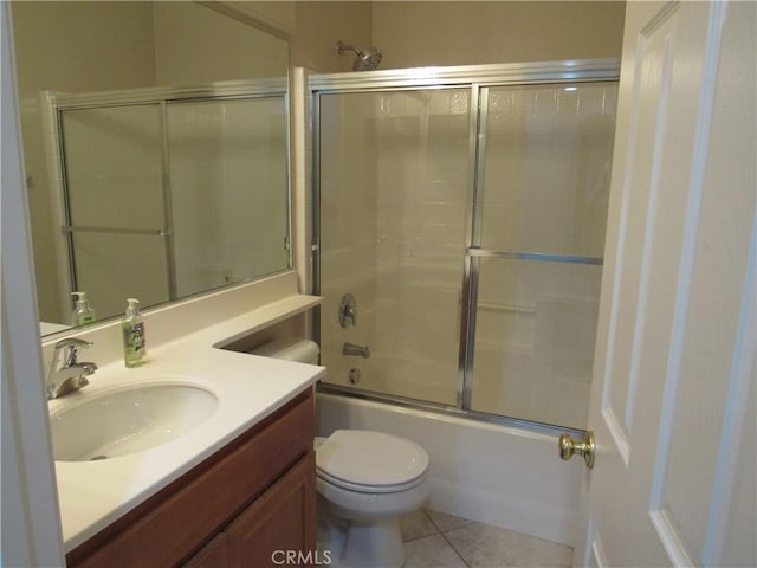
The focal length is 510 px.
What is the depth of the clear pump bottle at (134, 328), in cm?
143.6
